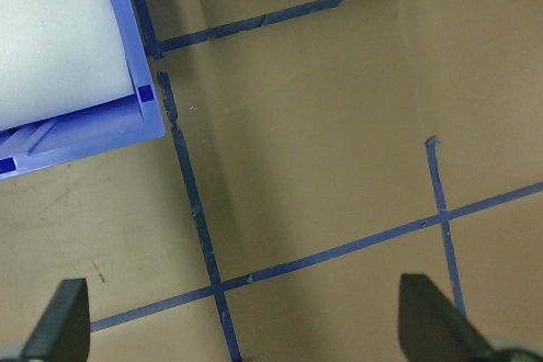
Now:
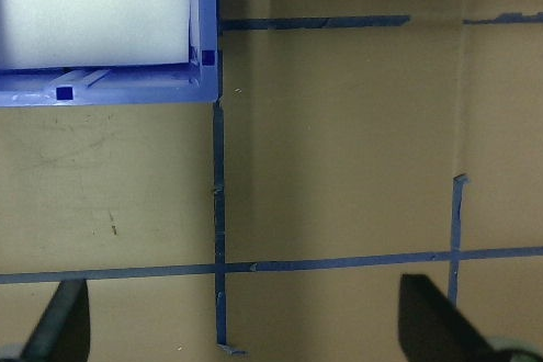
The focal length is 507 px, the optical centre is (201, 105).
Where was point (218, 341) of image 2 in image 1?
[233, 360]
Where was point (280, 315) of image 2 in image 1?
[288, 319]
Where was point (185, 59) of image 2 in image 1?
[131, 91]
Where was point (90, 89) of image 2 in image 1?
[32, 155]
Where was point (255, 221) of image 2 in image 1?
[240, 233]
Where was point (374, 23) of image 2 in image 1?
[311, 10]
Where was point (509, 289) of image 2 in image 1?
[503, 236]
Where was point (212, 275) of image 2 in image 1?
[211, 298]
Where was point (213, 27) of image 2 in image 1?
[143, 61]
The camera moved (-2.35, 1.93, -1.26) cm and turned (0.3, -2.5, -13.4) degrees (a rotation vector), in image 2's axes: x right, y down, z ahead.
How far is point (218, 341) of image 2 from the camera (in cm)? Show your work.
Match in image 1: (233, 360)
Lens distortion: small
Corrected for the turn = (233, 360) rotated by (-0.3, 2.5, 13.4) degrees = (195, 367)
Disparity in y = 367 - 341 = 26 px
Pixels from centre = 367 - 105 = 262 px
Depth = (focal length * move down - pixels from centre * move ahead) / disparity = (507 * 1.93 - 262 * (-1.26)) / 26 = (978.51 - (-330.12)) / 26 = 1308.63 / 26 = 50.3 cm
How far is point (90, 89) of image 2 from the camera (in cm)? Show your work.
Match in image 1: (32, 155)
Lens distortion: small
Corrected for the turn = (32, 155) rotated by (-0.3, 2.5, 13.4) degrees = (49, 120)
Disparity in x = 49 - 90 = -41 px
Pixels from centre = 49 - 201 = -152 px
Depth = (focal length * move right - pixels from centre * move ahead) / disparity = (507 * (-2.35) - (-152) * (-1.26)) / (-41) = (-1191.45 - 191.52) / (-41) = -1382.97 / (-41) = 33.7 cm
